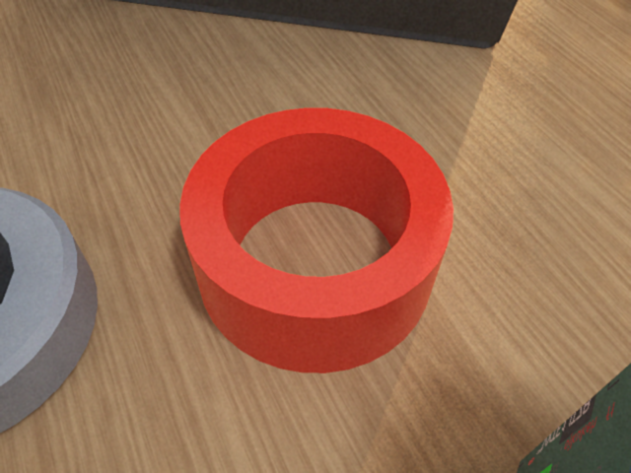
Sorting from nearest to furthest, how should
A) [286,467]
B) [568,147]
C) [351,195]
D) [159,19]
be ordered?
[286,467] → [351,195] → [568,147] → [159,19]

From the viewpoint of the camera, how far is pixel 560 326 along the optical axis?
24.5cm

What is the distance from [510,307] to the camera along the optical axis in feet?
0.821

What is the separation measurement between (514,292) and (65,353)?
0.636ft

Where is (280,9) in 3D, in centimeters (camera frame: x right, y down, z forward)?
(-2.3, -15.1, 36.8)

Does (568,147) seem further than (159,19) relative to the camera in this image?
No

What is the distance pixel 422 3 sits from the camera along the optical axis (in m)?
0.334

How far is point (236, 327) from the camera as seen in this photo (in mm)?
219

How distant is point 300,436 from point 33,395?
4.04 inches

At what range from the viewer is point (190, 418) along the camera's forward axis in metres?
0.219

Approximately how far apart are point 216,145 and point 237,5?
0.576 feet

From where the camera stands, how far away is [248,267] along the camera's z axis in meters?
0.204

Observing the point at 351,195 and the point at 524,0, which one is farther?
the point at 524,0

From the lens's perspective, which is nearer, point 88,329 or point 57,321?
point 57,321

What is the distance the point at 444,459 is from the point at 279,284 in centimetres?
9.2

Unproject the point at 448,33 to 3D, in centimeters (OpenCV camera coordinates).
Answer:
(8.6, -13.1, 35.9)

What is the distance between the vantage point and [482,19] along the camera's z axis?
338mm

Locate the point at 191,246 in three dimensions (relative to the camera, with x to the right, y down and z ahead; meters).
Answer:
(-0.047, 0.004, 0.209)

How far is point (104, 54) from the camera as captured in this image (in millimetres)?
358

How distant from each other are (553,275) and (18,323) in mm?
228

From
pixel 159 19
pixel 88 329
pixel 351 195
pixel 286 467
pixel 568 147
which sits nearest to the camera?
pixel 286 467

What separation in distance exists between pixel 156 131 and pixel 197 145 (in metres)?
0.027

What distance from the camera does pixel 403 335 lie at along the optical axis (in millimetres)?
235
